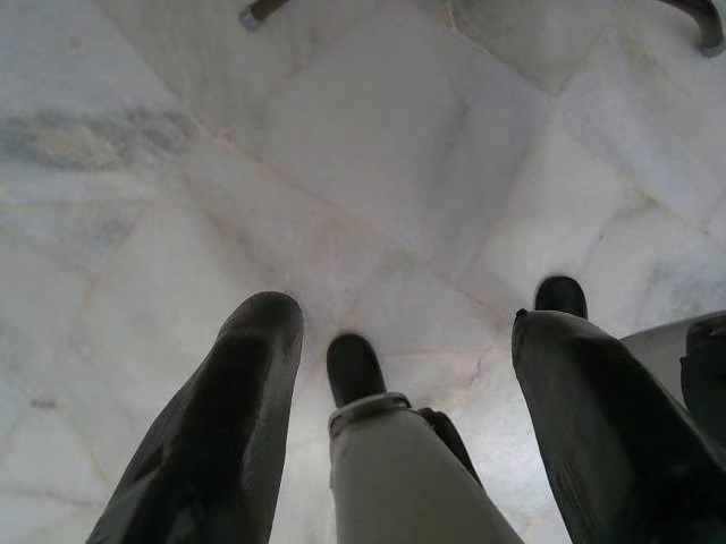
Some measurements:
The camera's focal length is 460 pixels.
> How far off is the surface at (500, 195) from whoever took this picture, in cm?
63.7 centimeters.
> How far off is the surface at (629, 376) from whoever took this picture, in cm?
6.9 centimeters.
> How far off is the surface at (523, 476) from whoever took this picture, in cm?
64.9 centimeters.
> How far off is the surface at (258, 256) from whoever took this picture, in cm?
62.5 centimeters.
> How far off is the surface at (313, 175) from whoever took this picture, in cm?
62.4 centimeters.
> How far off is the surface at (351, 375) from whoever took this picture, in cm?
60.3 centimeters.
